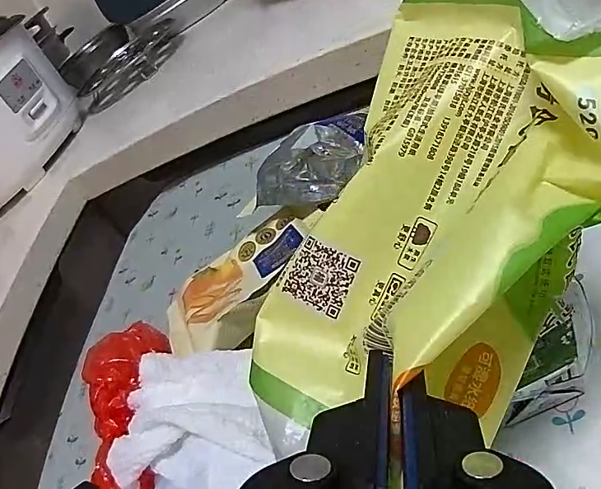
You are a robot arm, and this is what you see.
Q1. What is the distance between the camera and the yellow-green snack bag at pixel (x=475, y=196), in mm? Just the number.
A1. 130

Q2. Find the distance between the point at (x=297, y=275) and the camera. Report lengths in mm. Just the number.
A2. 156

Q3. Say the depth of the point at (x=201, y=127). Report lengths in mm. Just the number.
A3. 507

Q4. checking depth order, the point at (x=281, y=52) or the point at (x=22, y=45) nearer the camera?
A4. point at (x=281, y=52)

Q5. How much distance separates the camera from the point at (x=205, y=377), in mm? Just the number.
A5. 277

